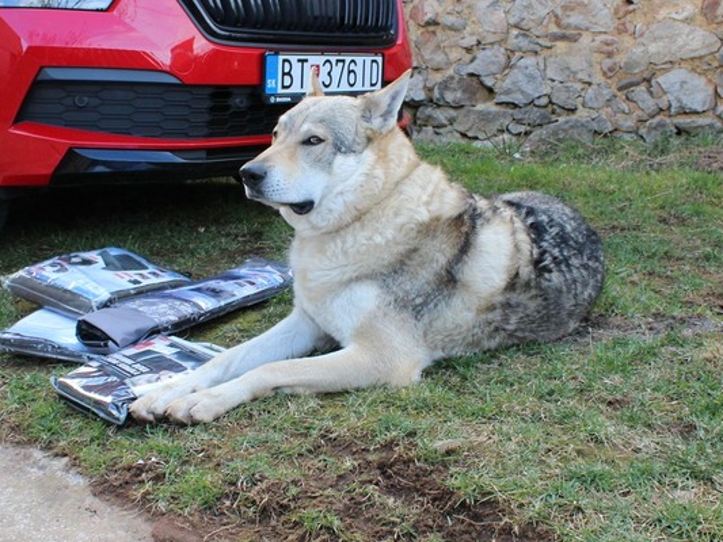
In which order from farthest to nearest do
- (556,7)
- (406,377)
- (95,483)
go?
(556,7) → (406,377) → (95,483)

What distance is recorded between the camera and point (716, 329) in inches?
140

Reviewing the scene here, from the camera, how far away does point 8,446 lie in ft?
9.07

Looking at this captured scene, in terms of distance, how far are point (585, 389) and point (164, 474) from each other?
55.3 inches

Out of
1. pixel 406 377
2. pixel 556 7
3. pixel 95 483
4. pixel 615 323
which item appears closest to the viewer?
pixel 95 483

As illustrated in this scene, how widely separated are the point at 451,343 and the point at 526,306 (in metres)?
0.34

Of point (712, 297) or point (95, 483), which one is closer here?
point (95, 483)

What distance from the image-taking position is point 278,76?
13.8 feet

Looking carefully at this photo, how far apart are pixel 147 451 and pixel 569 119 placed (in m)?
5.40

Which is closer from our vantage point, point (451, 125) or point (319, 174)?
point (319, 174)

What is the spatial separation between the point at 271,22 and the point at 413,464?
2.49m

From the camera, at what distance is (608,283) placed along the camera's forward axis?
4.10m

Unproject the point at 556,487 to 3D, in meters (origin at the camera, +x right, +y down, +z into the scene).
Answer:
(0.50, 0.56, 2.33)

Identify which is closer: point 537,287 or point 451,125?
point 537,287

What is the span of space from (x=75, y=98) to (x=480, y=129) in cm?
440

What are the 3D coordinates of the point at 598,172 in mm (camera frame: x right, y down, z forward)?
(1637, -680, 6244)

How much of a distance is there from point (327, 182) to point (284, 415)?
0.87 m

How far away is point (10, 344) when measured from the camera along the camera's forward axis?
10.8 feet

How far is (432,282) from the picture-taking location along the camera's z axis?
127 inches

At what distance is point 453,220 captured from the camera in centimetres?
334

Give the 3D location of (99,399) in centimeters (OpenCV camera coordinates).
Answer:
(-83, 41, 280)

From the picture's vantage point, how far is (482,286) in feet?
10.9

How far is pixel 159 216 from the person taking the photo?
519 cm
